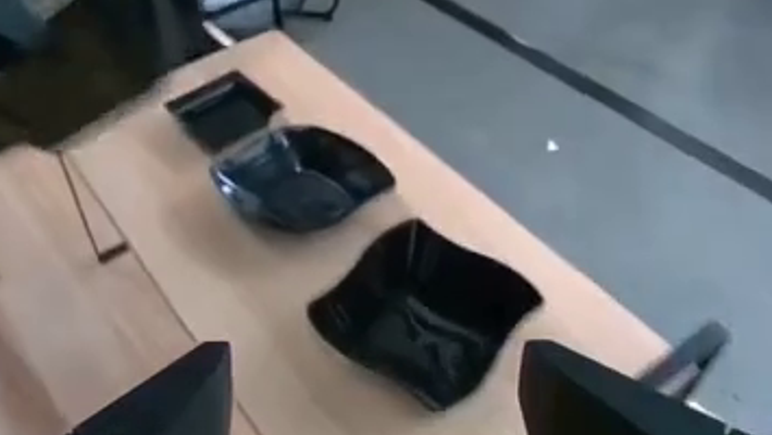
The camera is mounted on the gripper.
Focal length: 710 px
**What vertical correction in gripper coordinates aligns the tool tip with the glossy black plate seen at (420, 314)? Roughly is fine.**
Down by 0.11 meters

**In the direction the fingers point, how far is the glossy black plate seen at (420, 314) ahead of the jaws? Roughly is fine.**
Roughly 0.23 meters

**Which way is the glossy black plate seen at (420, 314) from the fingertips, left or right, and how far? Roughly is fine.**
Right by 0.04 meters

